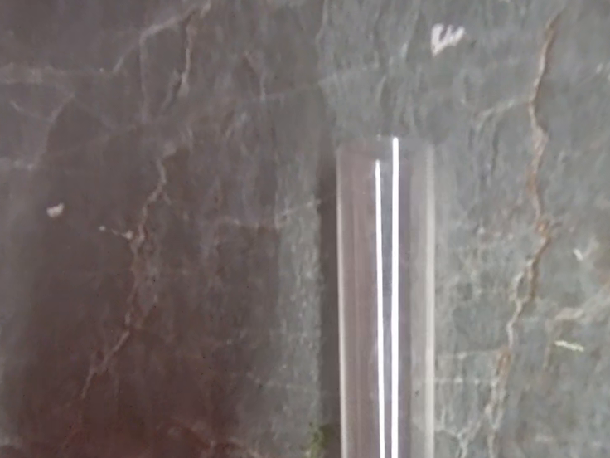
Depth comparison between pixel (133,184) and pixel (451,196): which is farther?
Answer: Pixel (133,184), by depth.
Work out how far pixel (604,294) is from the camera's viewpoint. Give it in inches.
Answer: Approximately 3.3 in.
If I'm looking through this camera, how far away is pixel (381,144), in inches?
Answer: Depth: 3.9 in.
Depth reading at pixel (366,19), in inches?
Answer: About 4.0 in.
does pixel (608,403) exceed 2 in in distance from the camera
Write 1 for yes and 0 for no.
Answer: 1
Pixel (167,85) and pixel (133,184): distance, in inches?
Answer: That's roughly 0.7 in.
